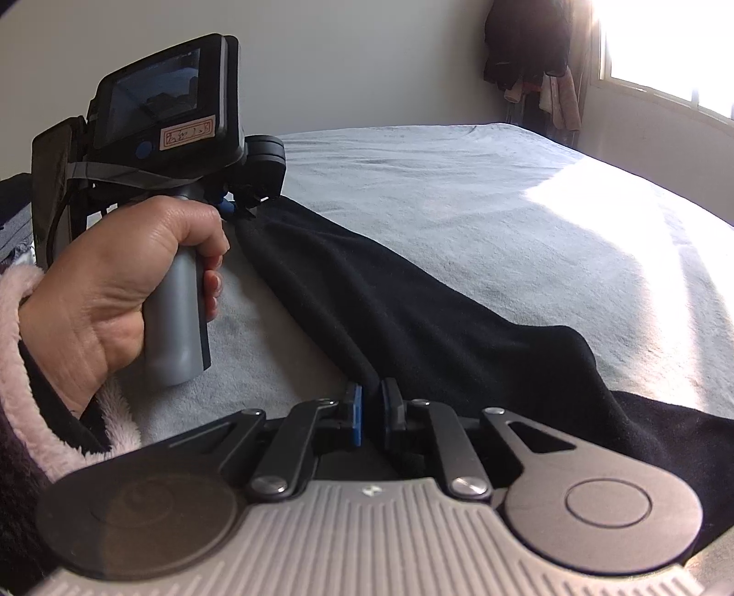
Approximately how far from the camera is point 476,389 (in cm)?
15.9

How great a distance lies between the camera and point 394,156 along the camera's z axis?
65.8 cm

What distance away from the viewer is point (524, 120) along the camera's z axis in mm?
1862

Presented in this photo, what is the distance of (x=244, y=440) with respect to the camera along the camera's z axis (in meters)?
0.074

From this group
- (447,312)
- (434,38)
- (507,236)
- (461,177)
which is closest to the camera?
(447,312)

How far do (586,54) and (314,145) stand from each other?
201.6cm

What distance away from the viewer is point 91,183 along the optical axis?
120mm

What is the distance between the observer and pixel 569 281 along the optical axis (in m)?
0.275

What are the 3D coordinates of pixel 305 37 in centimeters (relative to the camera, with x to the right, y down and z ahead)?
(-27.6, -117.9, 115.7)

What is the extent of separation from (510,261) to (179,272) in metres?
0.273

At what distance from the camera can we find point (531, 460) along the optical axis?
0.062 metres

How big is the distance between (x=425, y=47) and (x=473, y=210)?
1.682 m

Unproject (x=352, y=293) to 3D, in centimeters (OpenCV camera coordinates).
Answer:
(-0.9, -0.7, 20.3)

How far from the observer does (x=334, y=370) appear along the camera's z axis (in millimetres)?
177

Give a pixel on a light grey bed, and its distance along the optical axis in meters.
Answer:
[459,197], 0.449 meters

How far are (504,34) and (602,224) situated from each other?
1.906 m

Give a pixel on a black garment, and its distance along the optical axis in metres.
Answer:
(413, 303), 0.209 metres

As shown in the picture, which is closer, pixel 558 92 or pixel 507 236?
pixel 507 236

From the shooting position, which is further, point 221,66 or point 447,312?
point 447,312
